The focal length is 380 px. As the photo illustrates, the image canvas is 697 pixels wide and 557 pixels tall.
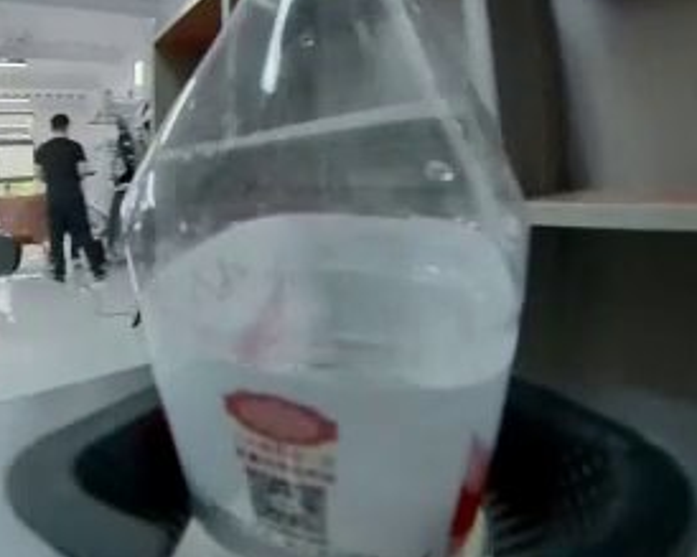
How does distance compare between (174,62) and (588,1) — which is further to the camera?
(174,62)

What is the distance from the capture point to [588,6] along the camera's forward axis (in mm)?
223

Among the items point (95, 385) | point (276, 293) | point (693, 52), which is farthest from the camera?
point (693, 52)

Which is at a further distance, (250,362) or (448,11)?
(448,11)

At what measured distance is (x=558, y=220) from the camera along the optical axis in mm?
181

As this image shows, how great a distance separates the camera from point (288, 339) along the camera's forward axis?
0.06m

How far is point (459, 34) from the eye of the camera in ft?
1.00

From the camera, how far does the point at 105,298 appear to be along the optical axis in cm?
280.8

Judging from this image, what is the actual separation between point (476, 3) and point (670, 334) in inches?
11.21

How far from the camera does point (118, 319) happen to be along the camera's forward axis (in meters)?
2.49

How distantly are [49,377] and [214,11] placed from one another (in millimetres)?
2061

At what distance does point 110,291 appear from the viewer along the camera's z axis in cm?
298.3

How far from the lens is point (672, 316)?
0.839ft

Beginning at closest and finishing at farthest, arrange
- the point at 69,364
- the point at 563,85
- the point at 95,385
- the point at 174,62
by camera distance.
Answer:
1. the point at 95,385
2. the point at 563,85
3. the point at 174,62
4. the point at 69,364

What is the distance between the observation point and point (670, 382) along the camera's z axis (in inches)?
10.53

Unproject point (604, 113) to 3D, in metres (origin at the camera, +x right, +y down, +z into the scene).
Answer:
(0.200, -0.117, 0.247)

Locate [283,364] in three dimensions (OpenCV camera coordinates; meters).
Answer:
(-0.010, 0.013, 0.058)

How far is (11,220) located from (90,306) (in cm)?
174.8

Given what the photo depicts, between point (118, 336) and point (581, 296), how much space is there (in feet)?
8.32

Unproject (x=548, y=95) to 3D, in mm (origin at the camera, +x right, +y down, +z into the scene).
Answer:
(151, -129, 244)

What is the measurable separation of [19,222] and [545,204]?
4.63 metres

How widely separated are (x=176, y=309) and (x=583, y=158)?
1.030 ft

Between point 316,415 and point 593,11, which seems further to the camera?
point 593,11
